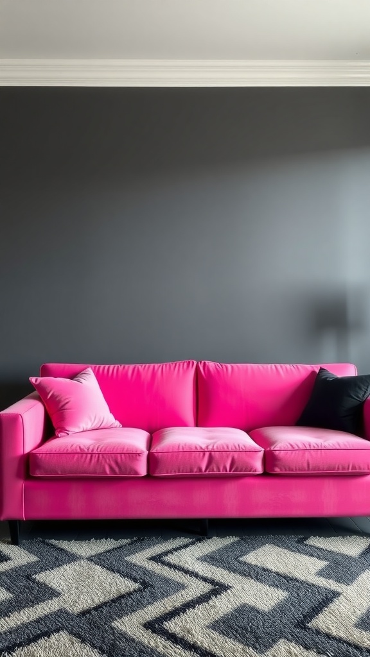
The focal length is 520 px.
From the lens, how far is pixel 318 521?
276 cm

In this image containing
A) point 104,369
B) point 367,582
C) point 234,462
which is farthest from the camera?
point 104,369

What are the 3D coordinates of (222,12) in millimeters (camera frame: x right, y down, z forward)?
(233, -1962, 3227)

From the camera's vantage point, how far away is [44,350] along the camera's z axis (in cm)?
363

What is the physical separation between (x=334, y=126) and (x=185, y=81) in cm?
113

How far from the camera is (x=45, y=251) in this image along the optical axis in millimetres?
3672

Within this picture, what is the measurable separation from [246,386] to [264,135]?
1848mm

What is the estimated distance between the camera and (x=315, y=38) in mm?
3488

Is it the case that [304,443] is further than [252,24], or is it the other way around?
[252,24]

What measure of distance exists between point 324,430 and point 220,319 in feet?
3.79

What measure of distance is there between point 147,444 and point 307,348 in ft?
5.01

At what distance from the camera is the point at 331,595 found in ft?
6.32

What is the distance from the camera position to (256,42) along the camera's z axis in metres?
3.51

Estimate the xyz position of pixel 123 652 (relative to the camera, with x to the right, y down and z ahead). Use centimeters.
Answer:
(-19, 99, 158)

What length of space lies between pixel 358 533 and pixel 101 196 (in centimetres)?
269

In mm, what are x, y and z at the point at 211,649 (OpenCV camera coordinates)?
(79, 981, 1588)

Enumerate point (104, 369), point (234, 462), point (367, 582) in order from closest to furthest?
point (367, 582)
point (234, 462)
point (104, 369)

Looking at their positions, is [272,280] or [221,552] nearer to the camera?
[221,552]

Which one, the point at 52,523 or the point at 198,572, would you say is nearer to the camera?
the point at 198,572

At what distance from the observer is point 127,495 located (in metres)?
2.48

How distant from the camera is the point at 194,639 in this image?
1.64m

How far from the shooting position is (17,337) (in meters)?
3.63

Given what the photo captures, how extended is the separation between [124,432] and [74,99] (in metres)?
2.42
